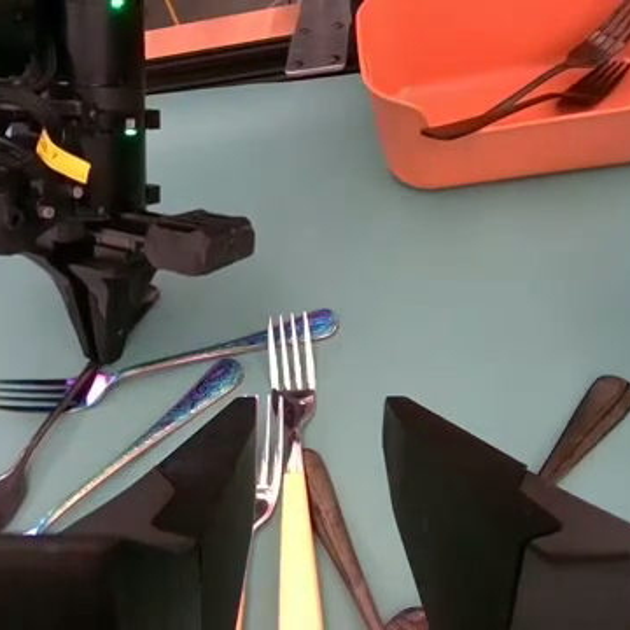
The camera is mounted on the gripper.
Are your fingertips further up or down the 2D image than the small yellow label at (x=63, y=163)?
down
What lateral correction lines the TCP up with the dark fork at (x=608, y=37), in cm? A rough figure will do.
22cm to the right
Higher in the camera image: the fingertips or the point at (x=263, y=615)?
the fingertips
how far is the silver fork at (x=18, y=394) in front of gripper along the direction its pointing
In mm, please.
around 215mm
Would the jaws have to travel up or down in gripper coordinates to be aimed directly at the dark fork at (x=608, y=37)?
up
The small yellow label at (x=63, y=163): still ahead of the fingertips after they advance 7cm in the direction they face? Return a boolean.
true
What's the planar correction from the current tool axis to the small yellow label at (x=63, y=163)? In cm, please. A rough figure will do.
10cm to the left, 4cm up
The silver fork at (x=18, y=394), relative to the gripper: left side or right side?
left
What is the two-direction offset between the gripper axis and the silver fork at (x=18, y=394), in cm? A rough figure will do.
16cm to the left, 11cm down
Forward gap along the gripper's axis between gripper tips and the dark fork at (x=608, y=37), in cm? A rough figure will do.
around 33cm
